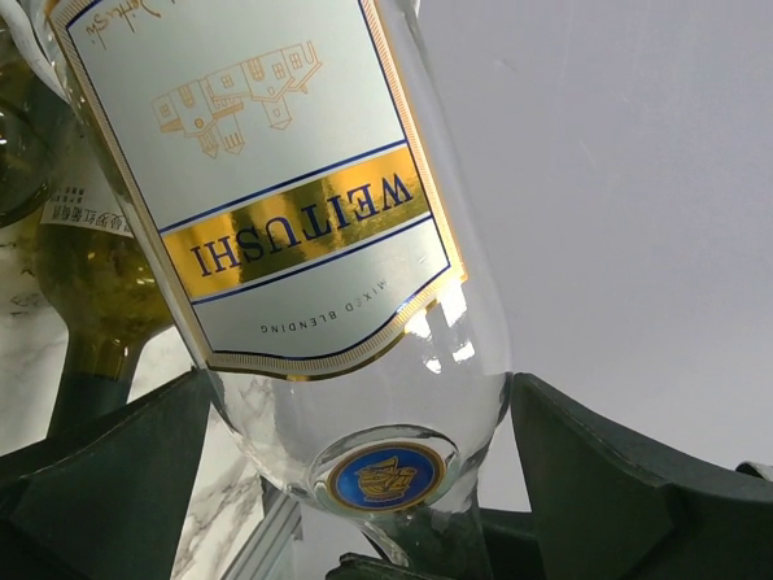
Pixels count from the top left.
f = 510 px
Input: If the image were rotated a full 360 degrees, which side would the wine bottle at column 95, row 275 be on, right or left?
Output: left
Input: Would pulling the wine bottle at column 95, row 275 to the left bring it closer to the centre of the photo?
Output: no
